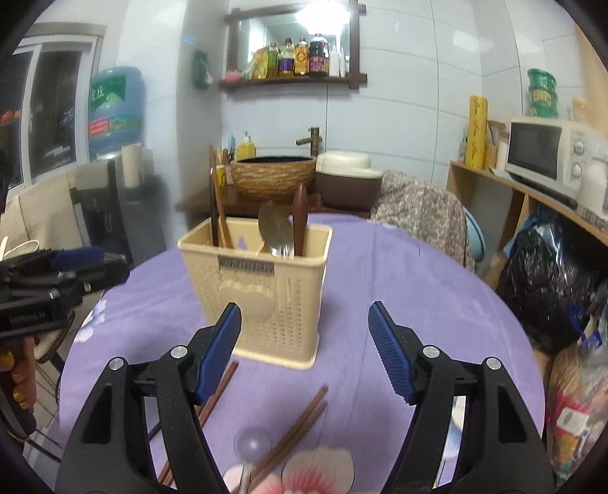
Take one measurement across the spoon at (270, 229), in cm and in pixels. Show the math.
True span ≈ 3.4 cm
Opposite edges: (259, 230), (292, 228)
Span in pixels = √((292 − 259)² + (230 − 228)²) = 33 px
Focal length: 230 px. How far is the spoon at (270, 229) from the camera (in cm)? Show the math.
Depth = focal length × true span / span in pixels = 230 × 3.4 / 33 = 23.7 cm
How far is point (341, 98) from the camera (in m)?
0.985
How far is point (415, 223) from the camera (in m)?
0.713
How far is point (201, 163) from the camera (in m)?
1.019
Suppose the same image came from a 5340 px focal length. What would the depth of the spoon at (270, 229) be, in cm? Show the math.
Depth = focal length × true span / span in pixels = 5340 × 3.4 / 33 = 550.2 cm
